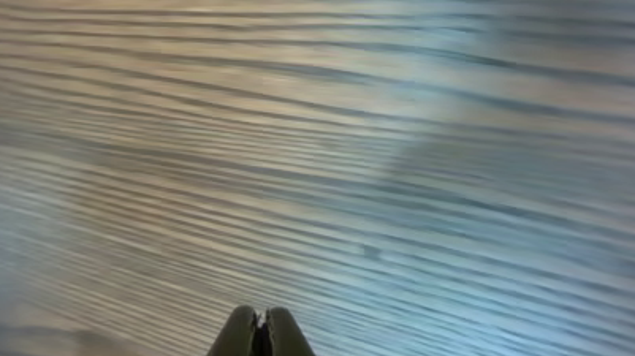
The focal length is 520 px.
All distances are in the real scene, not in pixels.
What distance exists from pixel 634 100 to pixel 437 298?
0.075 metres

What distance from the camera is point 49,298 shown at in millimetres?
230

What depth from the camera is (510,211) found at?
14.7 cm

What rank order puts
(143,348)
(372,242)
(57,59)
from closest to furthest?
(372,242) → (57,59) → (143,348)

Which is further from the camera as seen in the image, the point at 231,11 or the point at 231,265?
the point at 231,265

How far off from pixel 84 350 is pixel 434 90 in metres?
0.196

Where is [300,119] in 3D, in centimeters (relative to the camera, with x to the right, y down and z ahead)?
(-0.6, -1.8, 15.9)

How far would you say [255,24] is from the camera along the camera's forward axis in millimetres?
154

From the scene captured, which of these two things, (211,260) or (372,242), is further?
(211,260)

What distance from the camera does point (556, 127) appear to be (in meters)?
0.136

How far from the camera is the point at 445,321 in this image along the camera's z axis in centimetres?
16.4

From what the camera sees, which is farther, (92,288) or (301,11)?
(92,288)

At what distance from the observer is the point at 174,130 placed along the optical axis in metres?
0.177

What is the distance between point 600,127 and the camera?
13.3 centimetres

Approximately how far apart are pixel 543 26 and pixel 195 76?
103mm

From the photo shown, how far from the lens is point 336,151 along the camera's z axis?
0.158 meters

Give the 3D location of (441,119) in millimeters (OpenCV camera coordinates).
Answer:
(33, -16, 145)

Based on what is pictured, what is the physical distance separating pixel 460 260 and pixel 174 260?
10.4cm

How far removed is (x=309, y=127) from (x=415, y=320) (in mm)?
69

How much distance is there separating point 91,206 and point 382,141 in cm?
12.5

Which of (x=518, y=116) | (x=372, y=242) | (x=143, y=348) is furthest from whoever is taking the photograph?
(x=143, y=348)

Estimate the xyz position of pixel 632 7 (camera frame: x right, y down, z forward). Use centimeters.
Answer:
(7.1, -3.9, 12.3)

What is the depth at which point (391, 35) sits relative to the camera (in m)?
0.142
